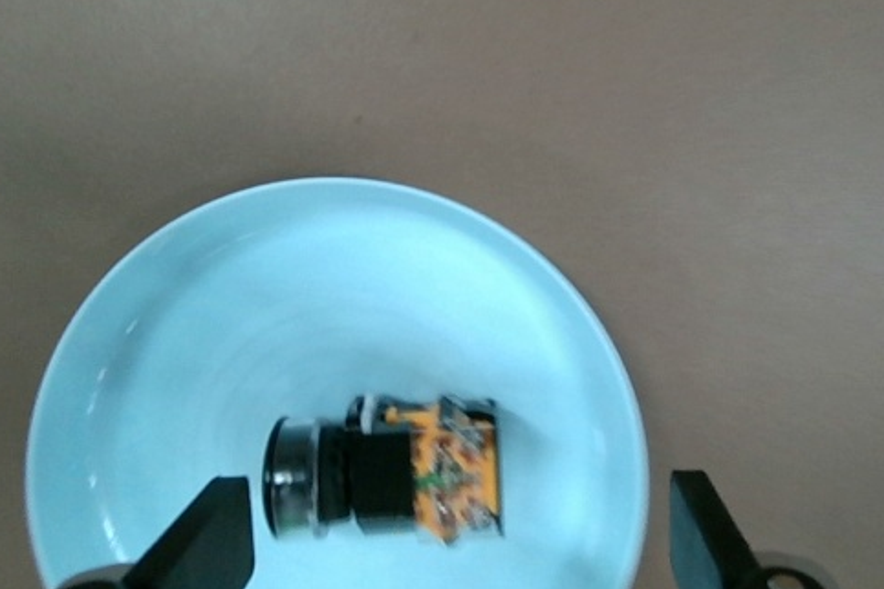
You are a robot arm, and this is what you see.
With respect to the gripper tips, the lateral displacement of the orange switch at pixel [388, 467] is 2.4 centimeters left.
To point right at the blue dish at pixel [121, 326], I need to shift 11.3 centimeters left and 2.4 centimeters up.
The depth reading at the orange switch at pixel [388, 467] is 20.4 centimeters.
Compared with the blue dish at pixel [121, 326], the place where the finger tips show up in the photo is lower.
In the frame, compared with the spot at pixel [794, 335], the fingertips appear lower.
